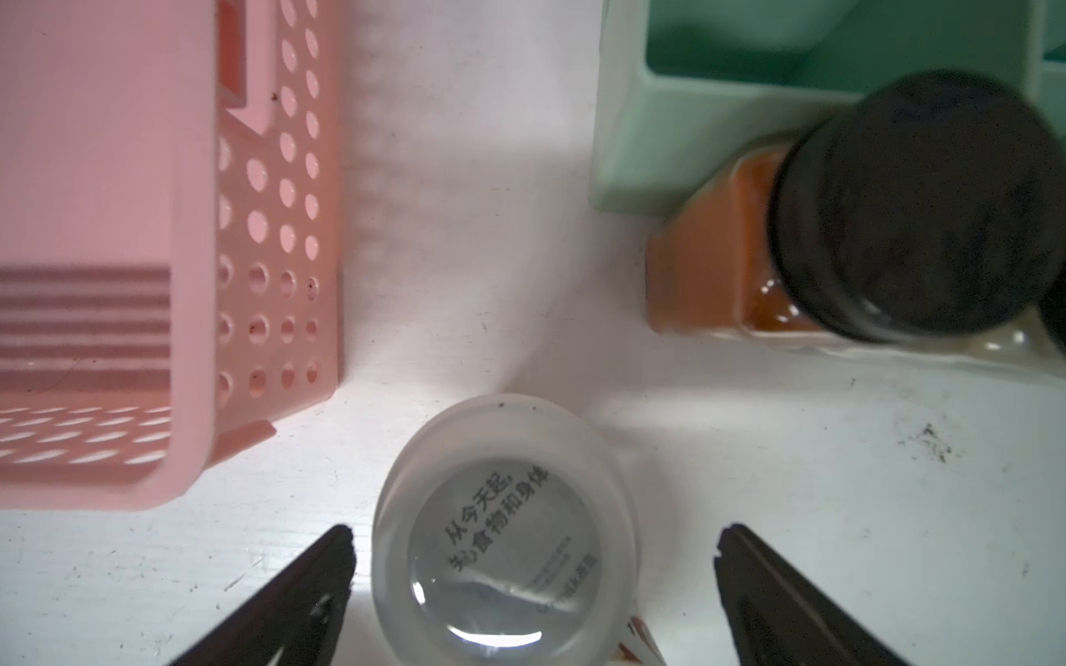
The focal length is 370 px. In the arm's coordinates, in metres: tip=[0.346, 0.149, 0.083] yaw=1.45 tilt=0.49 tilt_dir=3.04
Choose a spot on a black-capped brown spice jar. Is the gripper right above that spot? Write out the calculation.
Black-capped brown spice jar: at (900, 208)
Spot straight below the gripper: (537, 454)
Offset right in the image ≈ 0.062 m
Offset up in the image ≈ 0.070 m
Image right, in the arm's axes = (cos(yaw), sin(yaw)) = (cos(1.45), sin(1.45)) = (0.121, 0.993)
Image up, in the arm's axes = (-sin(yaw), cos(yaw)) = (-0.993, 0.121)
Move = offset right * image right + offset up * image up = 0.062 * (0.121, 0.993) + 0.070 * (-0.993, 0.121) = (-0.062, 0.070) m
Goal = tip + move = (0.346, 0.149) + (-0.062, 0.070) = (0.284, 0.219) m
Distance to move = sqrt((-0.062)^2 + 0.070^2) = 0.094 m
Lined up (within 0.02 m)? 0.094 >= 0.02, so no
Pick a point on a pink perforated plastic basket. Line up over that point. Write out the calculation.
Pink perforated plastic basket: at (114, 231)
Spot straight below the gripper: (537, 454)
Offset right in the image ≈ -0.191 m
Offset up in the image ≈ 0.093 m
Image right, in the arm's axes = (cos(yaw), sin(yaw)) = (cos(1.45), sin(1.45)) = (0.121, 0.993)
Image up, in the arm's axes = (-sin(yaw), cos(yaw)) = (-0.993, 0.121)
Move = offset right * image right + offset up * image up = -0.191 * (0.121, 0.993) + 0.093 * (-0.993, 0.121) = (-0.115, -0.178) m
Goal = tip + move = (0.346, 0.149) + (-0.115, -0.178) = (0.231, -0.029) m
Distance to move = sqrt((-0.115)^2 + (-0.178)^2) = 0.212 m
Lined up to begin with (within 0.02 m)? 0.212 >= 0.02, so no
